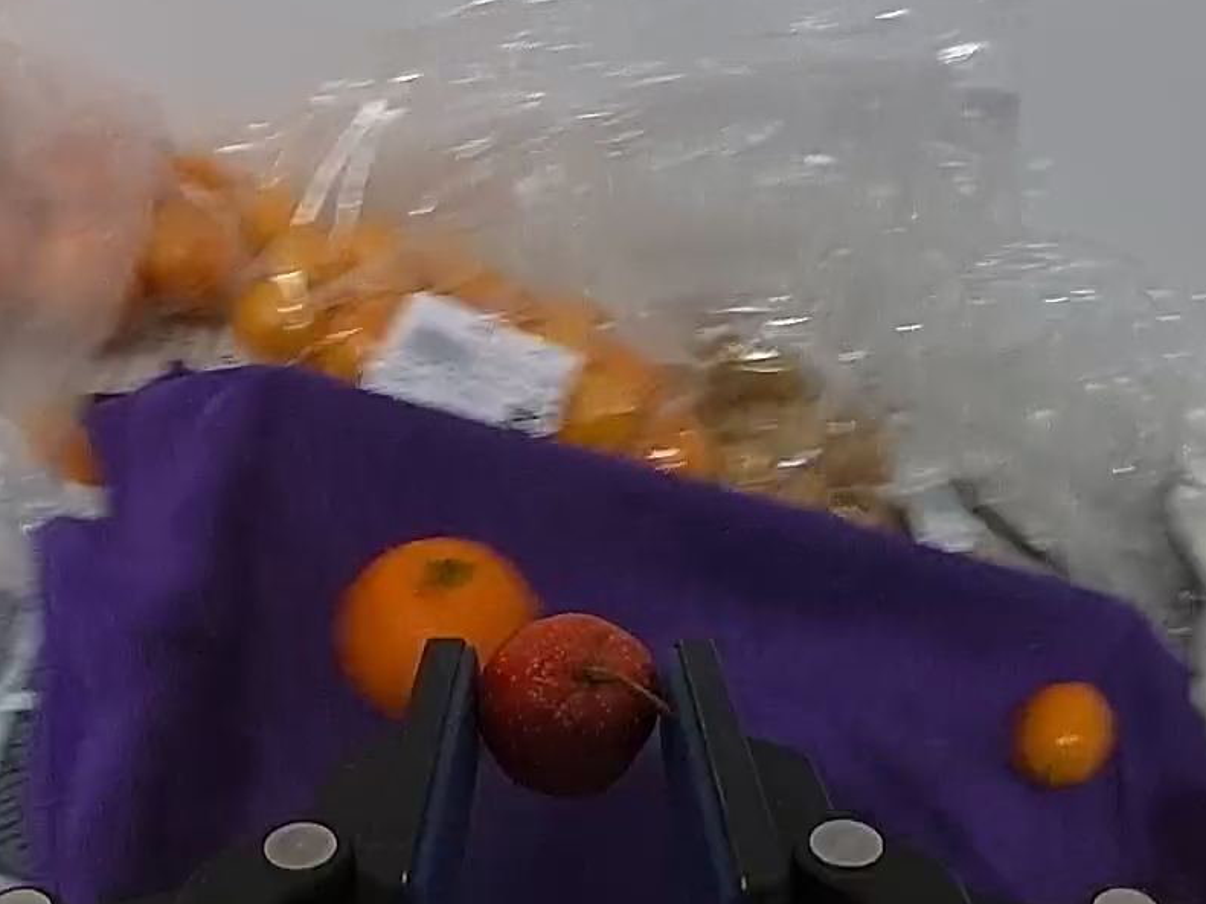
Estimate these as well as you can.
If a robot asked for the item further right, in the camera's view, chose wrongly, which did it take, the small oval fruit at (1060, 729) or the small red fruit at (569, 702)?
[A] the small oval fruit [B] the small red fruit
[B] the small red fruit
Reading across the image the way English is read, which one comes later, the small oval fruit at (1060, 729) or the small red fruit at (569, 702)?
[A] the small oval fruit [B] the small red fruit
[A] the small oval fruit
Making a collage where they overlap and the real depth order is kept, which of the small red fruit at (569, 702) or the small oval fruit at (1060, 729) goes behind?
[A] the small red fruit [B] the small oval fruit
[B] the small oval fruit
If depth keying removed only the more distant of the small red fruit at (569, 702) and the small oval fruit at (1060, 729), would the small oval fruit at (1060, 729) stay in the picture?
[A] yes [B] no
[B] no
